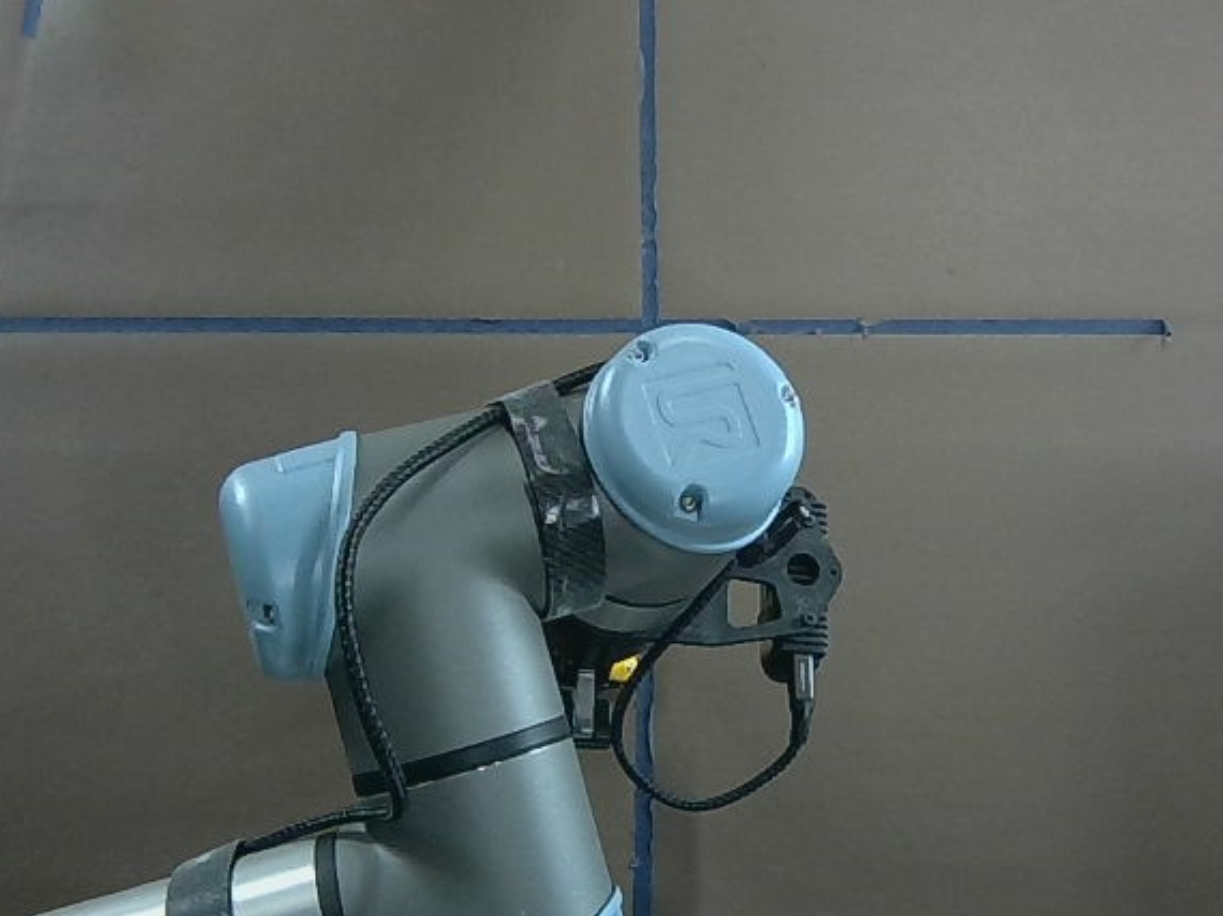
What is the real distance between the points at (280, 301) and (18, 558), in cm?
20.9
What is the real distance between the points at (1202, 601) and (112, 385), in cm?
64.3
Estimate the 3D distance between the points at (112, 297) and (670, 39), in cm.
38.5
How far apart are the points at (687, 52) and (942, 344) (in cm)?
26.0
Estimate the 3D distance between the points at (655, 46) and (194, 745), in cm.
52.0
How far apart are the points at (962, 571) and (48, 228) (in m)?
0.592
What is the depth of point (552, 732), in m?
0.498
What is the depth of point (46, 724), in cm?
81.5
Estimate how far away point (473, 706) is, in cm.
48.0
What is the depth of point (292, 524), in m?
0.474
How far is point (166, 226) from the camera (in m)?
0.926
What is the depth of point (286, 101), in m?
0.948
